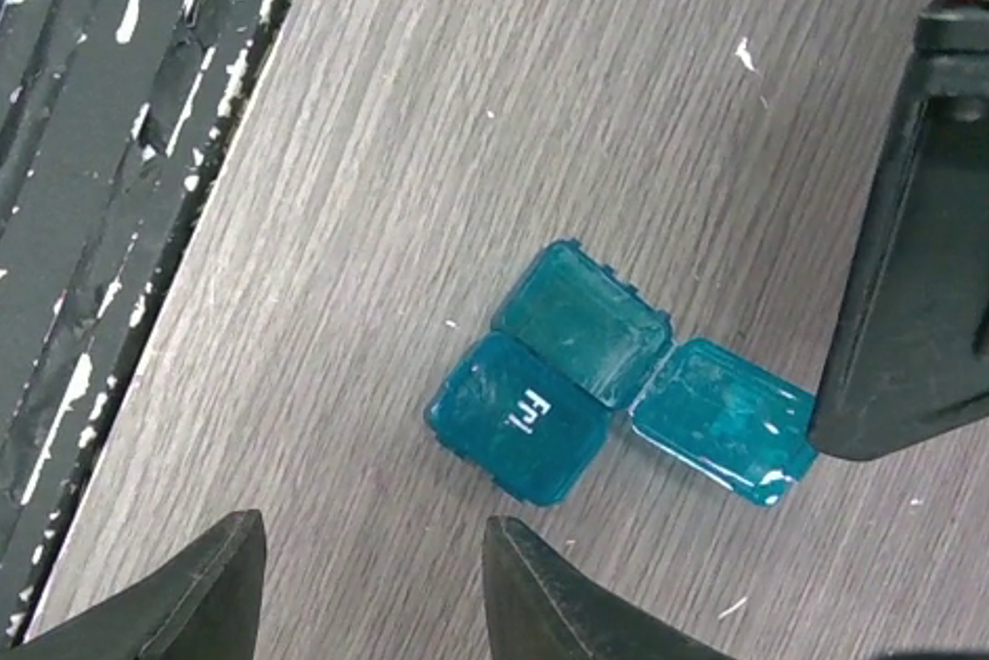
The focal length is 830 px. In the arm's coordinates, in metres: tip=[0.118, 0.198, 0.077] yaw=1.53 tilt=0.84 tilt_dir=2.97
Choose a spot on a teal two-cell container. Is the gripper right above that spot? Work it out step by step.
Teal two-cell container: at (577, 353)
Where the gripper would land: (338, 492)
Offset right in the picture ≈ 0.056 m
Offset up in the picture ≈ 0.035 m
Picture right, in the arm's axes = (cos(yaw), sin(yaw)) = (cos(1.53), sin(1.53)) = (0.041, 0.999)
Picture up, in the arm's axes = (-sin(yaw), cos(yaw)) = (-0.999, 0.041)
Move = offset right × picture right + offset up × picture up = 0.056 × (0.041, 0.999) + 0.035 × (-0.999, 0.041) = (-0.033, 0.057) m
Target = tip + move = (0.118, 0.198) + (-0.033, 0.057) = (0.085, 0.255) m
Distance to move = √((-0.033)² + 0.057²) = 0.066 m
Lined up (within 0.02 m)? 0.066 ≥ 0.02, so no
